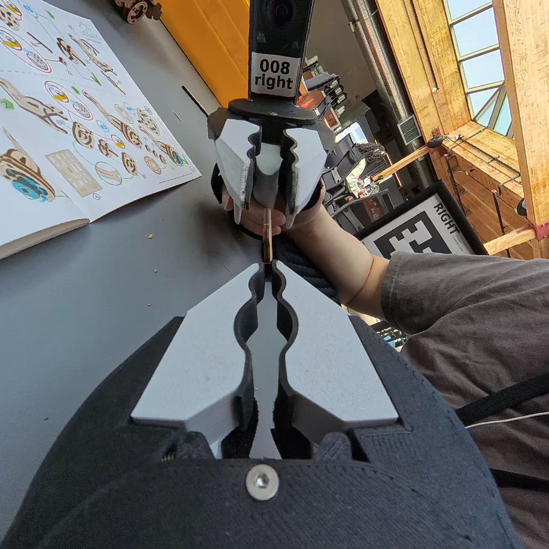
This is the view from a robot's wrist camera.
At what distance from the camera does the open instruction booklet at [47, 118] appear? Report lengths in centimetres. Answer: 14.8 cm
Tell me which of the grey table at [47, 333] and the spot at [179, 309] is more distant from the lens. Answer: the spot at [179, 309]
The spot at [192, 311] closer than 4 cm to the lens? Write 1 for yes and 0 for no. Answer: 0
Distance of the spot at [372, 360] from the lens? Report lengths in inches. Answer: 3.1 in
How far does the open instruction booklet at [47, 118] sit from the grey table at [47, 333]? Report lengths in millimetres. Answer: 115 mm
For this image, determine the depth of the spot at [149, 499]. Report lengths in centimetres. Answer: 4.6 cm
